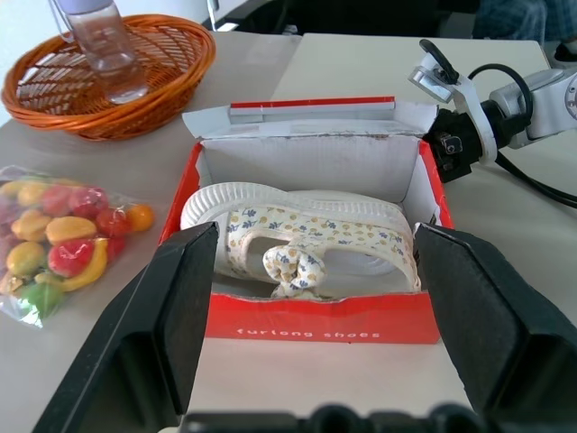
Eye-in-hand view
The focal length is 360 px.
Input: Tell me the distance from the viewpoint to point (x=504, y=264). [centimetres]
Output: Its depth is about 7.2 centimetres.
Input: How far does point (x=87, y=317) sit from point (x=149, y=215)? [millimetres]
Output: I get 102 millimetres.
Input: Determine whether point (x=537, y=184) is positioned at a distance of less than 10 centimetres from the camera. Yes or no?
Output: No.
